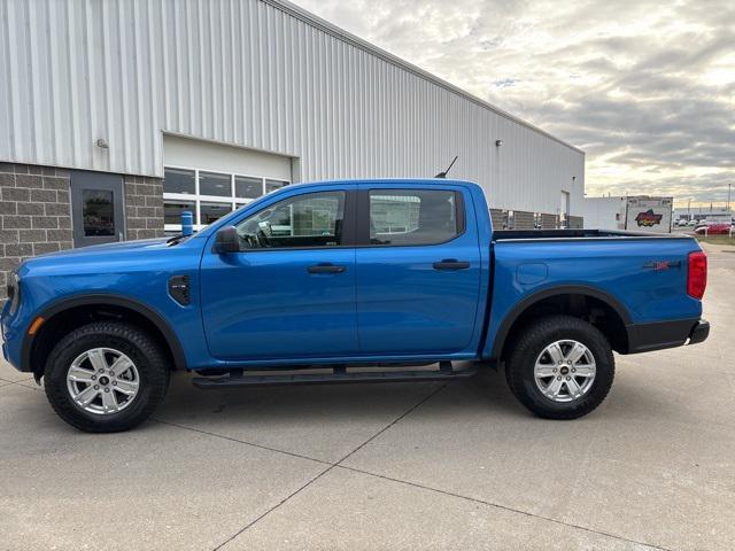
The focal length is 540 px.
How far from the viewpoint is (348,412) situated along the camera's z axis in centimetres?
460

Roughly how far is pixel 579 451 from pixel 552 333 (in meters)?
0.92

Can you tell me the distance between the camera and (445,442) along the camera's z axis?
398 cm

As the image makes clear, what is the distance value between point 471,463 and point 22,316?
339 centimetres

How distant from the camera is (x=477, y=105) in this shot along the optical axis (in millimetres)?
22578

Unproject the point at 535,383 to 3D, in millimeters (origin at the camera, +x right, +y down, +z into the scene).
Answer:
(1349, 870, 4340)

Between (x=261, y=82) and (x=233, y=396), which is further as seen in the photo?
(x=261, y=82)

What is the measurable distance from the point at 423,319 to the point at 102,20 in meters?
7.99

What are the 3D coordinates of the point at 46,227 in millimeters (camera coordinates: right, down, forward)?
(-4980, -739, 8398)

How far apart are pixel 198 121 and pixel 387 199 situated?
24.2 ft

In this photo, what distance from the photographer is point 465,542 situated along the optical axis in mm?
2717

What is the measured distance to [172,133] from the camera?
10.1 meters

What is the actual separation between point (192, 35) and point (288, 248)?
26.2ft

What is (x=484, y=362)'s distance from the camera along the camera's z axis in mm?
4613

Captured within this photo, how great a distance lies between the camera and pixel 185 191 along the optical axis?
1071 cm

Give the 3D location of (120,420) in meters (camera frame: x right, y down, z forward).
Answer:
(-1.86, 1.09, 4.07)

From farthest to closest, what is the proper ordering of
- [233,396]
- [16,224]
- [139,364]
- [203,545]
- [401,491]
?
[16,224], [233,396], [139,364], [401,491], [203,545]

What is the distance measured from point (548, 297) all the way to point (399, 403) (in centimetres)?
159

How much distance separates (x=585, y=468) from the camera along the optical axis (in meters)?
3.54

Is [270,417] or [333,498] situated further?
[270,417]

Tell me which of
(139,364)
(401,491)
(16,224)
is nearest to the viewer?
(401,491)

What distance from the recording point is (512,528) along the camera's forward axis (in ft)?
9.32
